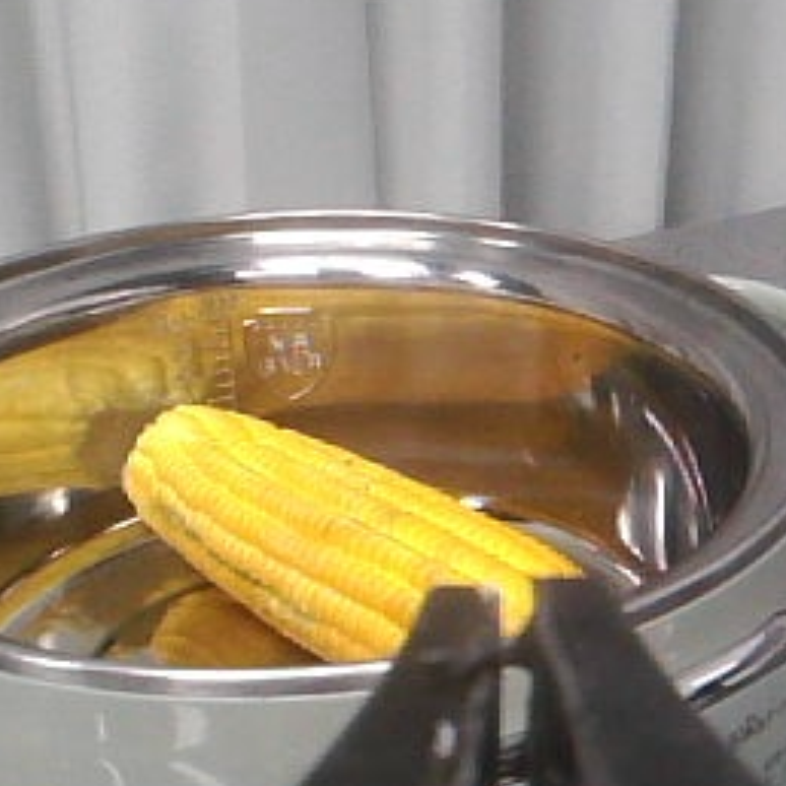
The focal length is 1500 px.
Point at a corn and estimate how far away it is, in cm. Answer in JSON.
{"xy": [321, 537], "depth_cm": 37.7}
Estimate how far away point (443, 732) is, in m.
0.087
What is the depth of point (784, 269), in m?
0.816
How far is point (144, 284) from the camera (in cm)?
42.3
